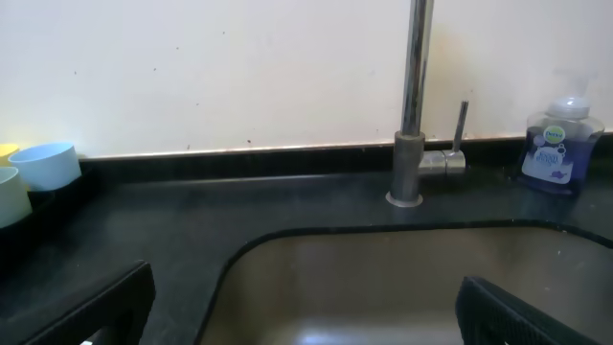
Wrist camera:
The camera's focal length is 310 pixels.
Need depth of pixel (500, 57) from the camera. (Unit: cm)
~45.8 centimetres
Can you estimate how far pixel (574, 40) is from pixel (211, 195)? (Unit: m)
~0.564 metres
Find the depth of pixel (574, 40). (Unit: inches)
~17.6 inches
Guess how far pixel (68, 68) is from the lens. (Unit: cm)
~48.5 centimetres
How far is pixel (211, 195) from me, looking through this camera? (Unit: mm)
~436 millimetres
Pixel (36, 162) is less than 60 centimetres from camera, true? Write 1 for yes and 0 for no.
1
